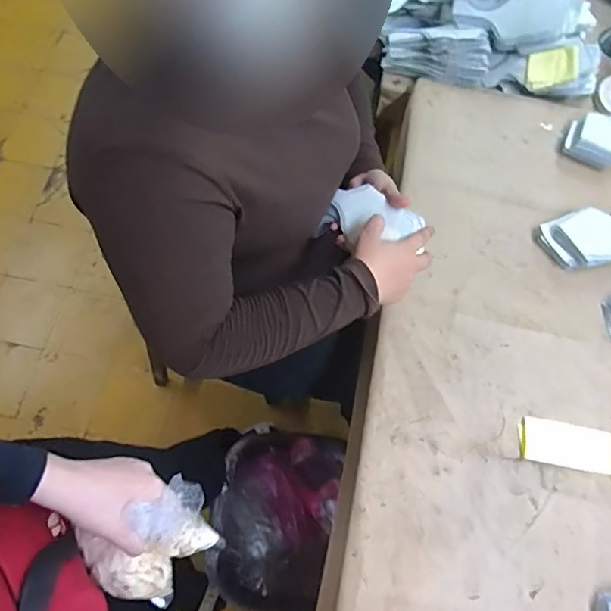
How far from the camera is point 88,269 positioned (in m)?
1.50

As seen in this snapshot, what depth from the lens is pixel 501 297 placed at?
31.96 inches

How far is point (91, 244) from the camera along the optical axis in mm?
1505

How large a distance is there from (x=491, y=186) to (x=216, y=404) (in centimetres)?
92.9

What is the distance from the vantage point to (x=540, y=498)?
709 millimetres

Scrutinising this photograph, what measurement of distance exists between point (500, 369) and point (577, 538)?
22.9 cm

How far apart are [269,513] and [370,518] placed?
38.9 cm

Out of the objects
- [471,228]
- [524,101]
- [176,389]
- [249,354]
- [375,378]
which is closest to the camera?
[249,354]

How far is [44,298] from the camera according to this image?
1462 mm

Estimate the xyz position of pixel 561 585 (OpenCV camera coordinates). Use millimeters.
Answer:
(315, 345, 671)

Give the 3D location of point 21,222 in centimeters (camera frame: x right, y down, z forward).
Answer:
(-83.9, -24.7, 152.1)

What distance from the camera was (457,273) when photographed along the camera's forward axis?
818mm

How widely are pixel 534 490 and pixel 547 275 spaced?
32.3 centimetres

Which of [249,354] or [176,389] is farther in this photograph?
[176,389]

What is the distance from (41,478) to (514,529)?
574 mm

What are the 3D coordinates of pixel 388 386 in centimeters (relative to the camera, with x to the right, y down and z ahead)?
(11.5, 11.3, 74.9)

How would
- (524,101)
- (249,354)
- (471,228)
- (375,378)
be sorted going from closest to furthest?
(249,354), (375,378), (471,228), (524,101)

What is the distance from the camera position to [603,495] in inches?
27.73

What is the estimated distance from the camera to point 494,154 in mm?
895

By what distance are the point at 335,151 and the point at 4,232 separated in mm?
1266

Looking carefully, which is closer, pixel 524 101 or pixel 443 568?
pixel 443 568

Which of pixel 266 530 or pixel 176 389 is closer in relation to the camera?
pixel 266 530

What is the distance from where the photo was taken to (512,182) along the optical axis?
2.895 feet
